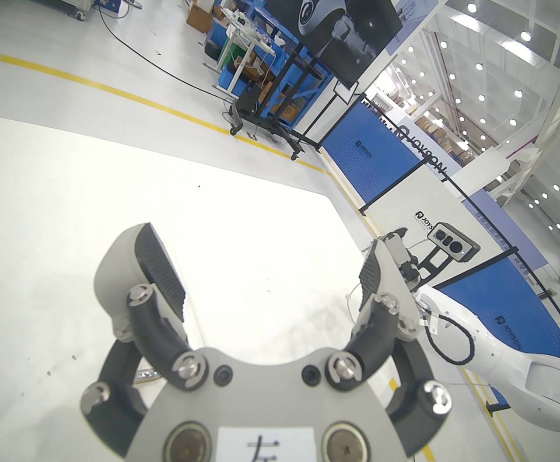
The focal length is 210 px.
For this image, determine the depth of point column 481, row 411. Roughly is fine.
Roughly 209 cm
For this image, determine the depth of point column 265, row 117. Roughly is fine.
Roughly 263 cm
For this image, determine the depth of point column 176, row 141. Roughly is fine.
Roughly 161 cm
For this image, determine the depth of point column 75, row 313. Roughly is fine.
Roughly 21 cm
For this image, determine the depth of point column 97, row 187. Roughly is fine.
Roughly 30 cm
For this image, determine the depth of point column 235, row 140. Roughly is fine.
Roughly 216 cm
